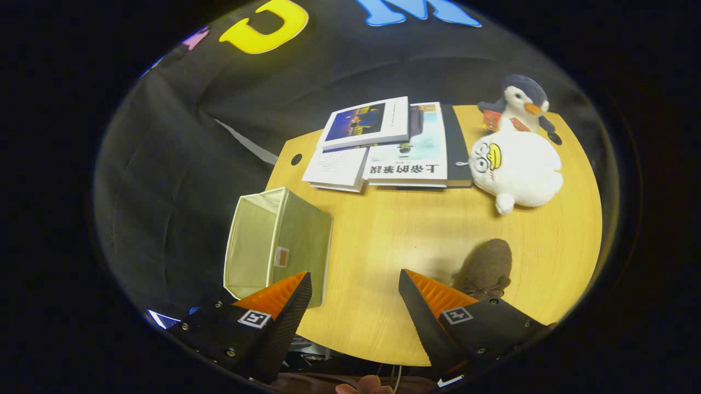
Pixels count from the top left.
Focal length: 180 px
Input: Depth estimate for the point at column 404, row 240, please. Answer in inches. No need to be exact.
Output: It's about 14 inches away.
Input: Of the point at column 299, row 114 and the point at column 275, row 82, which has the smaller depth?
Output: The point at column 275, row 82 is closest.
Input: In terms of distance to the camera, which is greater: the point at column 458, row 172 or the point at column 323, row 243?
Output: The point at column 323, row 243 is further away.
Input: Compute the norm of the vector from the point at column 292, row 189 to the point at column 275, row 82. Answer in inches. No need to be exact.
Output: Best guess: 19 inches.
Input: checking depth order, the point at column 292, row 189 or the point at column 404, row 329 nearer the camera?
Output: The point at column 404, row 329 sits closer.
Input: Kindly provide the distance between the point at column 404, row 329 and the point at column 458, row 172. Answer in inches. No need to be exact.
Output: Straight line: 15 inches.
